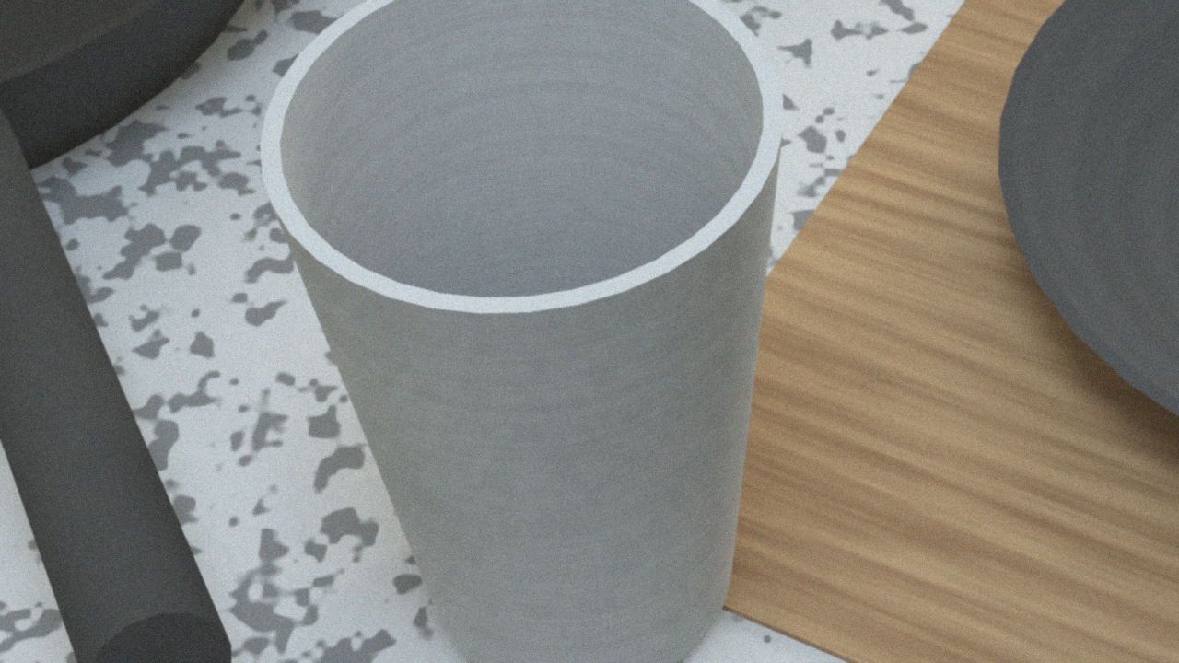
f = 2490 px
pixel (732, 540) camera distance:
17.1 in
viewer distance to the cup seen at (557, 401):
14.4 in
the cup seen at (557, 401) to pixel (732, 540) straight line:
3.2 in
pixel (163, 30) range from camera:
20.6 in
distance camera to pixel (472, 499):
15.3 in
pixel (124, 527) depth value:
15.0 in
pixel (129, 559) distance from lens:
14.7 in
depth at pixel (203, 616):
14.5 in
